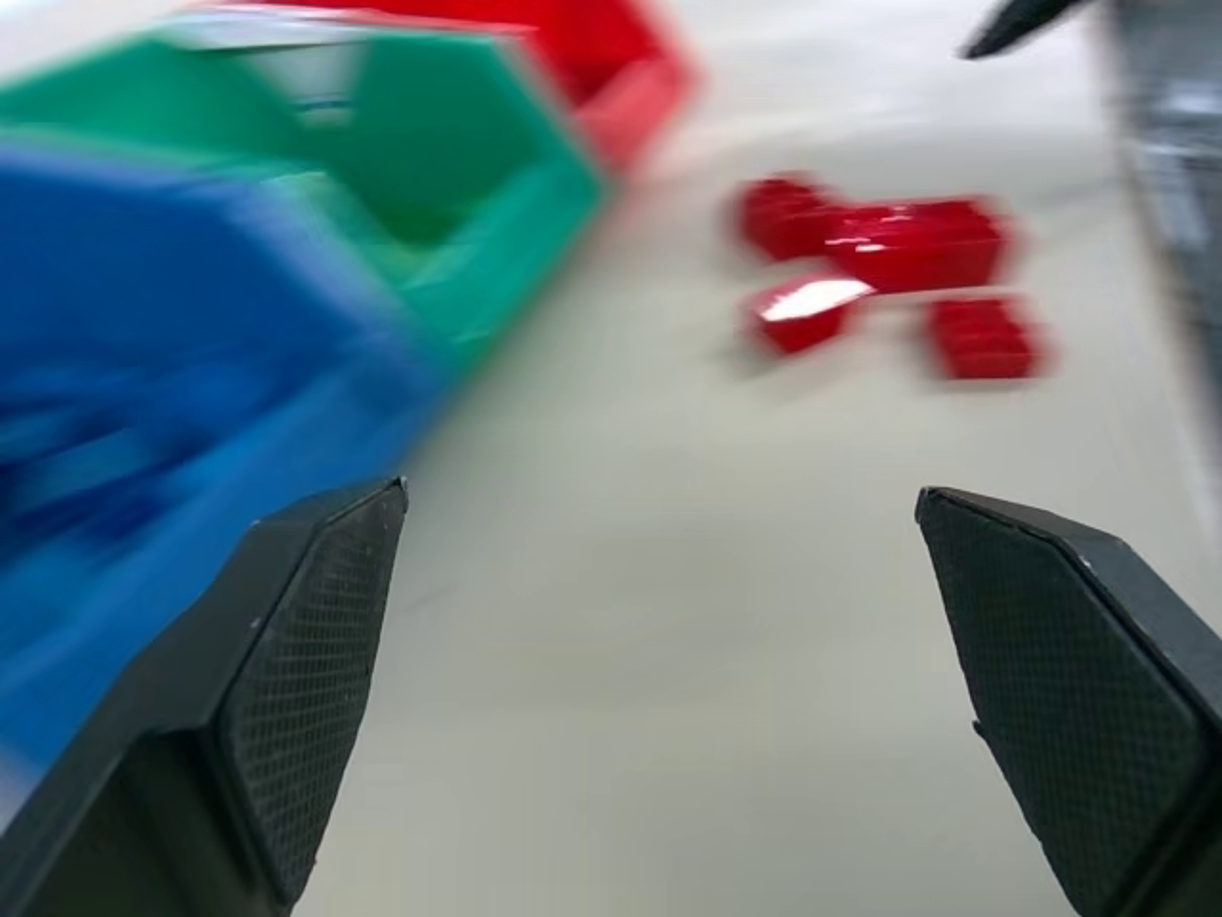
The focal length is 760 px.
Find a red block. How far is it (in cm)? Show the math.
Position in the image: (909, 247)
Opposite edges: (827, 251), (1010, 240)
Span in the image = sqrt((1010 - 827)**2 + (251 - 240)**2) = 183 px
True span ~ 6.1 cm
Distance from the camera = focal length * true span / span in the image = 760 * 6.1 / 183 = 25.3 cm
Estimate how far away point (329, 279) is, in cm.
17.0
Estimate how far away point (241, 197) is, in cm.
16.4
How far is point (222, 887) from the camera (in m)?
0.061
